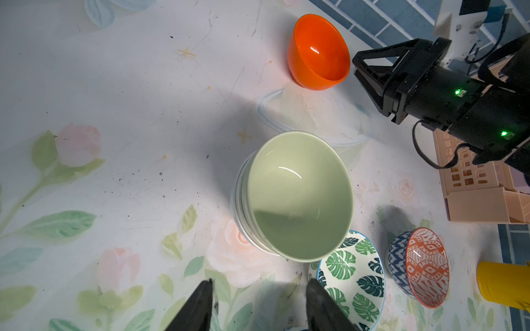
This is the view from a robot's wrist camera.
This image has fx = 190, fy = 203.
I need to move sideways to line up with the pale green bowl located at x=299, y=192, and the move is 2 in right.
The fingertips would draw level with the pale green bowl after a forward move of 5 in.
